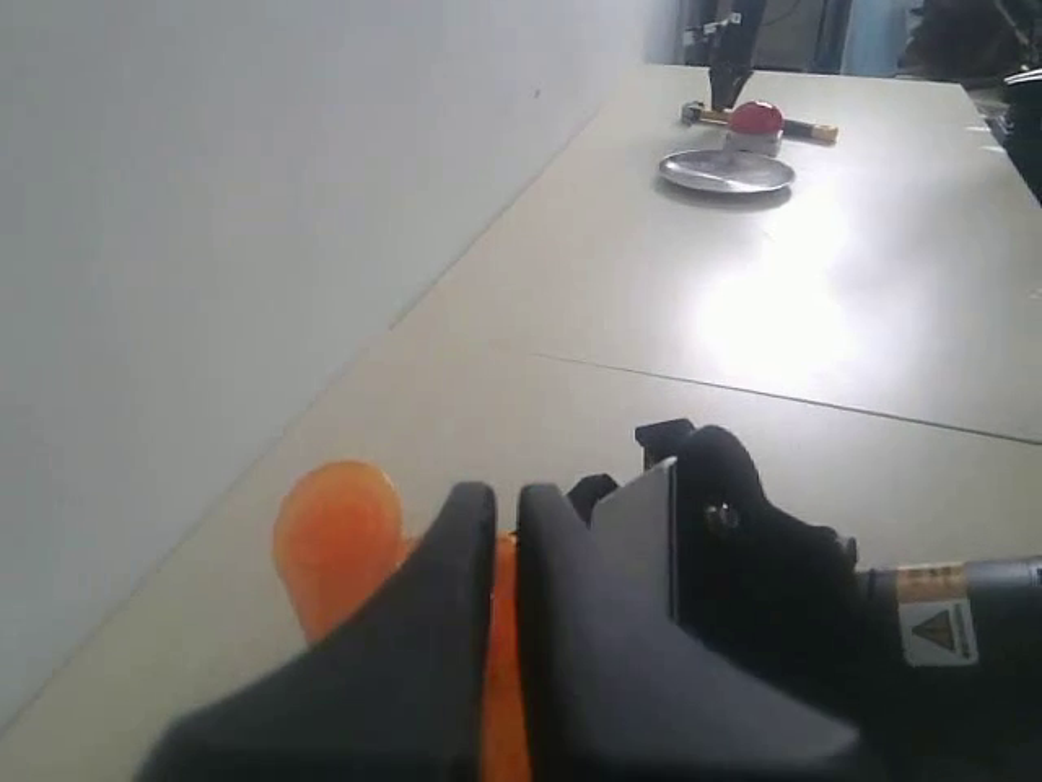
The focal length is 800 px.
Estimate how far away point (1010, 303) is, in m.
0.812
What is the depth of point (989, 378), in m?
0.699
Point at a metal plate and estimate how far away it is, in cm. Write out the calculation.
Location: (700, 170)
Opposite edges: (660, 171), (793, 171)
Apparent size = 793 − 660 = 133 px
True size ≈ 18.8 cm
Distance from the camera = focal length × true size ÷ apparent size = 800 × 18.8 ÷ 133 = 113.1 cm
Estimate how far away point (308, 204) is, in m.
0.609
